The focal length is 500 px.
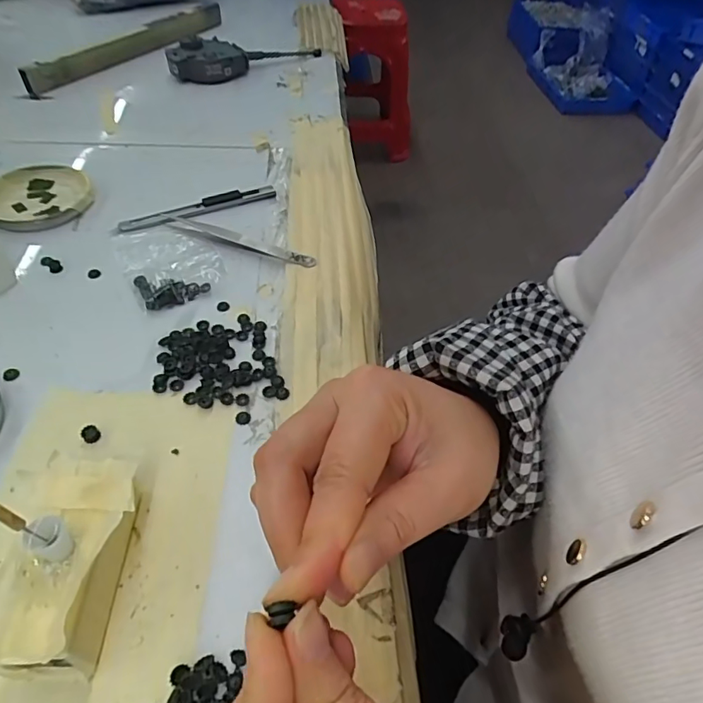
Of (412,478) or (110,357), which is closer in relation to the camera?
(412,478)

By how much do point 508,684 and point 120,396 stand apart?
271 mm

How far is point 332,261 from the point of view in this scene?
0.372 meters

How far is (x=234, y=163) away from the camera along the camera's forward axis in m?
0.482

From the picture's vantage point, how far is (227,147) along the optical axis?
1.578 ft

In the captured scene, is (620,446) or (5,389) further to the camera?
(5,389)

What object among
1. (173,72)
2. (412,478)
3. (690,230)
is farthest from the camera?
(173,72)

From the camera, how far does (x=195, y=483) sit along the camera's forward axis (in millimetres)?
262

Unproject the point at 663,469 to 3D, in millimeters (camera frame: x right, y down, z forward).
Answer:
(112, 42, 181)

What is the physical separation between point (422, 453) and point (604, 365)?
0.098 meters

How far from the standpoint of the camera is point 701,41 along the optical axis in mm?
2015

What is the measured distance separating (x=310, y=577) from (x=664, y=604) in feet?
0.387

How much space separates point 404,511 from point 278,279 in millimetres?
233

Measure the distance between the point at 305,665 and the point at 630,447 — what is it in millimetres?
144

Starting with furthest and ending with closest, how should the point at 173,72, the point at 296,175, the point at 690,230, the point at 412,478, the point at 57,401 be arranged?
1. the point at 173,72
2. the point at 296,175
3. the point at 57,401
4. the point at 690,230
5. the point at 412,478

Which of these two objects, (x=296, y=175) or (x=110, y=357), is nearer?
(x=110, y=357)

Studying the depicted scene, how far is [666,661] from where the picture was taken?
0.160 meters

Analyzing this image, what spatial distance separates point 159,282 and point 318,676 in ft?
0.892

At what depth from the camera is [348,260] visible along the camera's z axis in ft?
1.241

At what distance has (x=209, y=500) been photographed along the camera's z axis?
256 mm

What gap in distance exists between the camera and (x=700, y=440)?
17.3 cm

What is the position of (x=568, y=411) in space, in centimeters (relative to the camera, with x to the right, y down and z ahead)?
(10.1, 2.8, 23.4)

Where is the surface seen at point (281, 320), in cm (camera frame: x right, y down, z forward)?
(-4.7, -2.0, 33.6)
